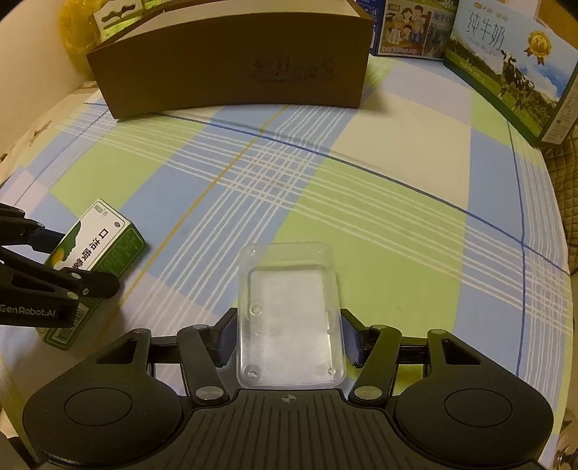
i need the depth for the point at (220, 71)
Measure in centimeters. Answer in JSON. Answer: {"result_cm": 25.0}
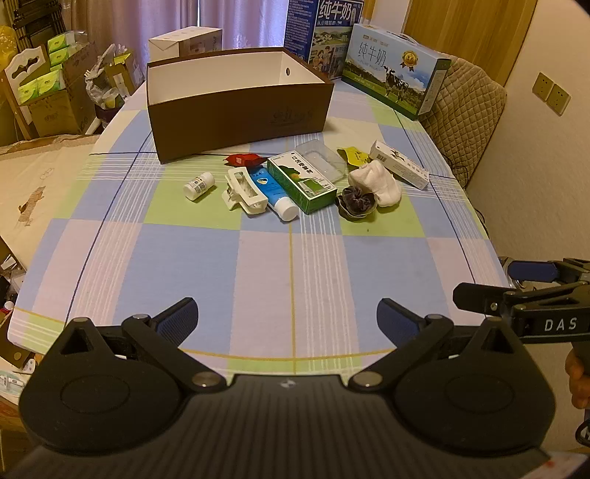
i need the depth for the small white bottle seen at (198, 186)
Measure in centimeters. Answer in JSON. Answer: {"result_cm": 41.3}
